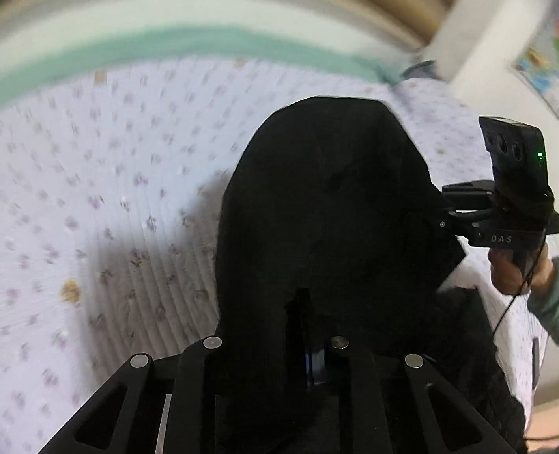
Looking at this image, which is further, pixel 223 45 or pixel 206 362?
pixel 223 45

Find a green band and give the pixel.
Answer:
[165, 47]

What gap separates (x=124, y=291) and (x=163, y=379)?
0.14 meters

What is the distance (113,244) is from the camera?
18.0 centimetres

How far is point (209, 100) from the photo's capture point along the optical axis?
305 mm

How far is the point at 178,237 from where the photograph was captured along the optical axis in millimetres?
207

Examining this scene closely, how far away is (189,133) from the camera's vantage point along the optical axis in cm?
26.8

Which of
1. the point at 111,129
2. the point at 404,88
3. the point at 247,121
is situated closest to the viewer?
the point at 111,129

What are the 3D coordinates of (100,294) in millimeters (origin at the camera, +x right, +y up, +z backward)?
(-149, -56, -156)

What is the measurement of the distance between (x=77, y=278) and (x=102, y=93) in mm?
257

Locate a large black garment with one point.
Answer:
(323, 206)

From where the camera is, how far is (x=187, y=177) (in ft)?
0.79

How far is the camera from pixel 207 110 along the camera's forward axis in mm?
296

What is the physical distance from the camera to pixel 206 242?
213mm

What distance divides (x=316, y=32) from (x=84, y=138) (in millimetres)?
596

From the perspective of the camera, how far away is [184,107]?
282 millimetres

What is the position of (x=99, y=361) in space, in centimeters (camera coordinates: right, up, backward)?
(-14.0, -10.5, -12.8)

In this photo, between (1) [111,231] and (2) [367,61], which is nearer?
(1) [111,231]

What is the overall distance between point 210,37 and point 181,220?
40.1 cm
